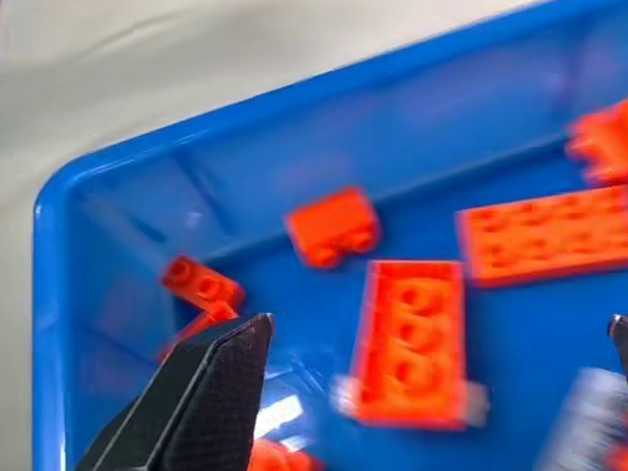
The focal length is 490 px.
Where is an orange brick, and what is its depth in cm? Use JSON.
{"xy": [581, 231], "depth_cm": 17.7}
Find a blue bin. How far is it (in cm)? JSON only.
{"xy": [186, 187], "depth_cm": 17.5}
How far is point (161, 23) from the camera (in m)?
0.294
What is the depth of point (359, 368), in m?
0.162
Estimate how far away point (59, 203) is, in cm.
15.7
